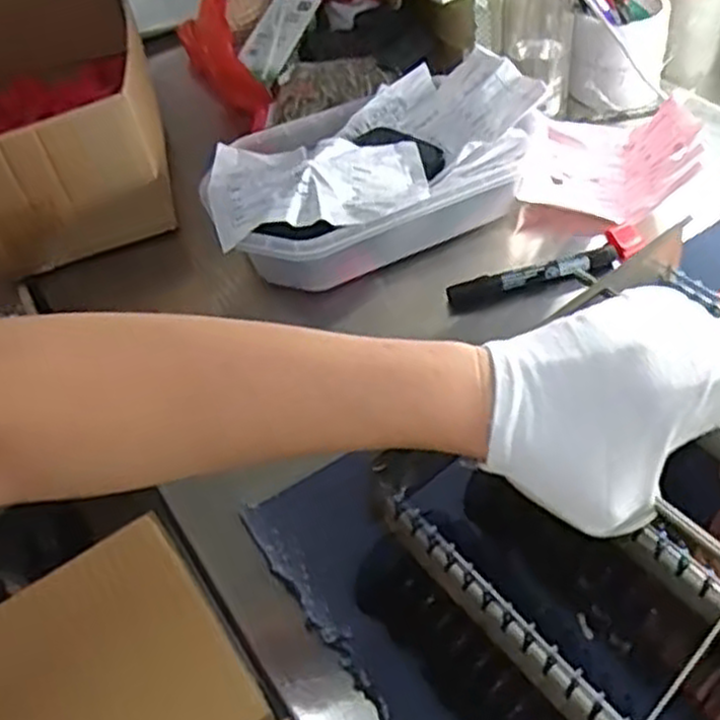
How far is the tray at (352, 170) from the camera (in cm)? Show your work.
Edges: (214, 229), (544, 98)
Actual span ≈ 28.7 cm
Span in pixels = √((544 − 214)² + (229 − 98)²) = 355 px
Focal length ≈ 810 px
Depth = focal length × actual span / span in pixels = 810 × 28.7 / 355 = 65.5 cm
